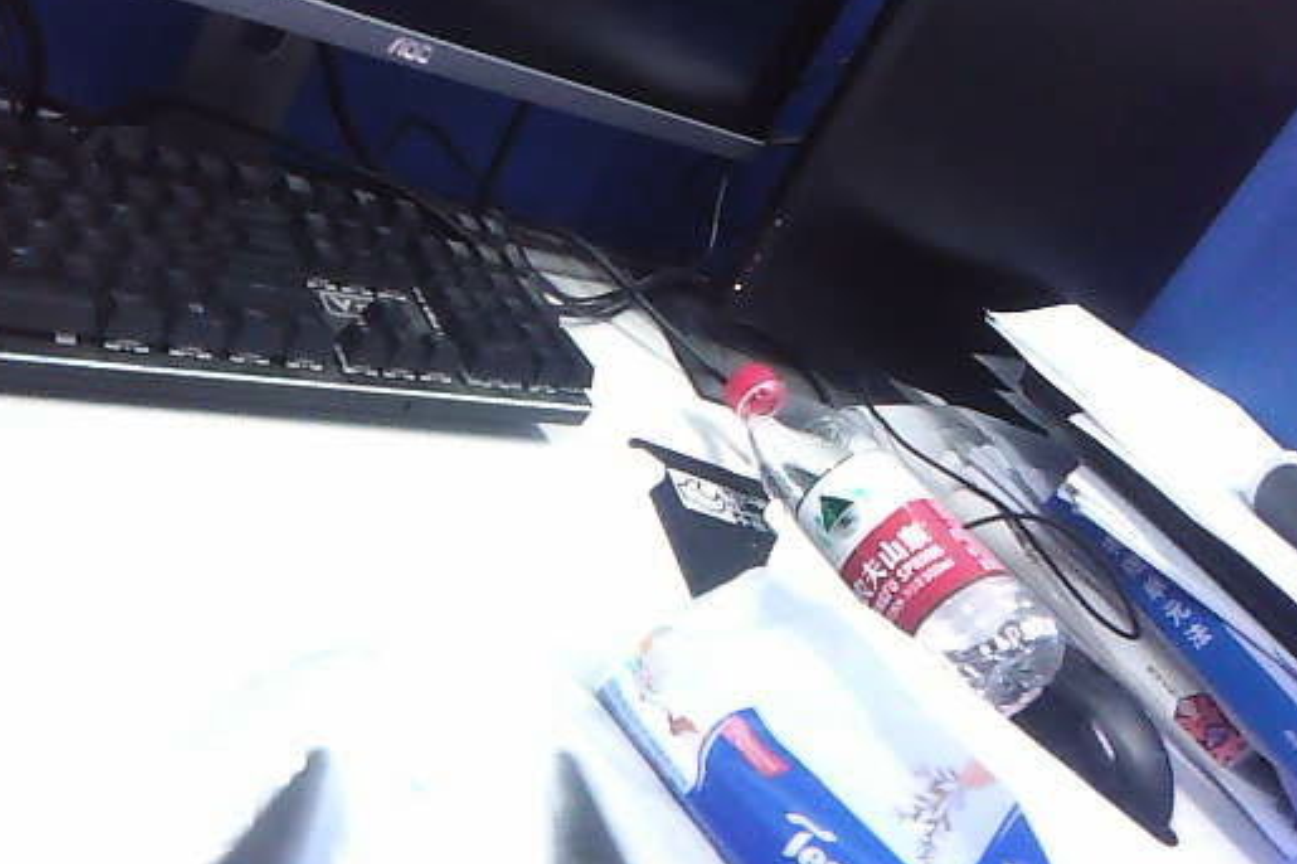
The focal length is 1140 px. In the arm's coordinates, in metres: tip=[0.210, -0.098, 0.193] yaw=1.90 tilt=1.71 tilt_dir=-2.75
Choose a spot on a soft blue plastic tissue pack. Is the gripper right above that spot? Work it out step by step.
Soft blue plastic tissue pack: pixel (834, 845)
Where the gripper would land: below the image
Error right in the image: about 0.163 m
Error up in the image: about 0.186 m
Image right, in the arm's axes = (cos(yaw), sin(yaw)) = (cos(1.90), sin(1.90)) = (-0.323, 0.946)
Image up, in the arm's axes = (-sin(yaw), cos(yaw)) = (-0.946, -0.323)
Move = error right * image right + error up * image up = 0.163 * (-0.323, 0.946) + 0.186 * (-0.946, -0.323) = (-0.229, 0.094) m
Goal = tip + move = (0.210, -0.098) + (-0.229, 0.094) = (-0.019, -0.004) m
Length of the move = sqrt((-0.229)^2 + 0.094^2) = 0.248 m
Lined up (within 0.02 m)? 0.248 >= 0.02, so no
